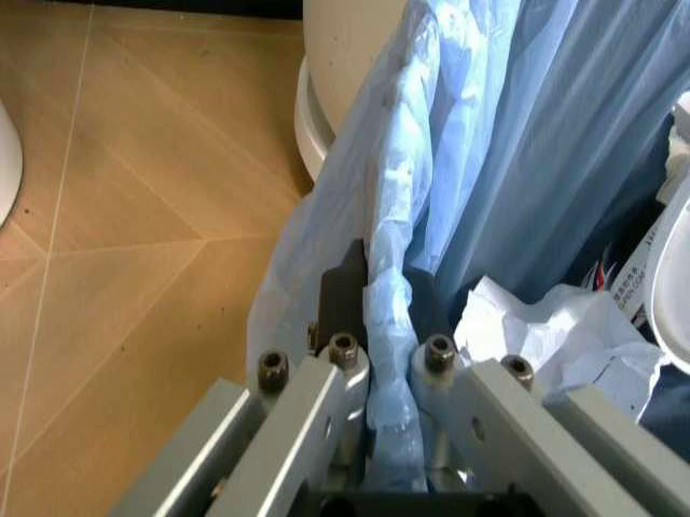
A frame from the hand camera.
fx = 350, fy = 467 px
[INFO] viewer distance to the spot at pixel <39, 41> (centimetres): 60
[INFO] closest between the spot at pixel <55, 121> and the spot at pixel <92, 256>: spot at pixel <92, 256>
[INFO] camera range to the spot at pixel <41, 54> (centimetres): 59
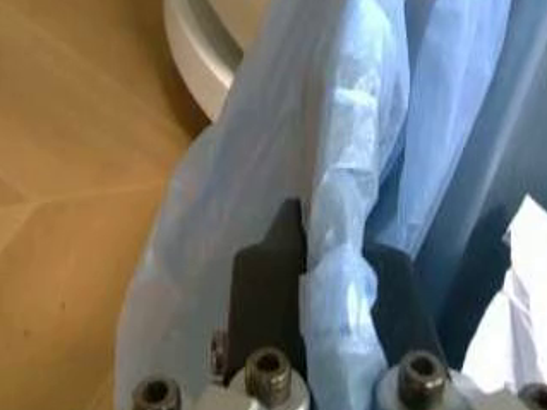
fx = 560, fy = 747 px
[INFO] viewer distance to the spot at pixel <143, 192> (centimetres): 55
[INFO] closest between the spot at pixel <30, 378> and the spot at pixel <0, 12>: spot at pixel <30, 378>
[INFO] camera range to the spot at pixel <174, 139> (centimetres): 59
